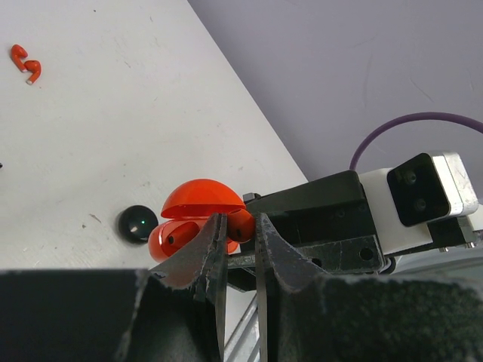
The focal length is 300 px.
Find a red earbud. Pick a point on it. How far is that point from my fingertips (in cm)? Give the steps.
Where the fingertips would meet: pixel (242, 219), depth ≈ 14.9 cm
Red earbud: pixel (17, 53), depth ≈ 34.2 cm
Forward = object depth − fingertip depth = 34.2 − 14.9 = 19.3 cm
Right of the fingertips ≈ -26.2 cm
Down from the fingertips ≈ -17.1 cm
Total distance = √(forward² + right² + down²) = √(19.3² + (-26.2)² + (-17.1)²) = 36.8 cm
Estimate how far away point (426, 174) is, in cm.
18.0
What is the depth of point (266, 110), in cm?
74.8
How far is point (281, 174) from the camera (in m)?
0.663
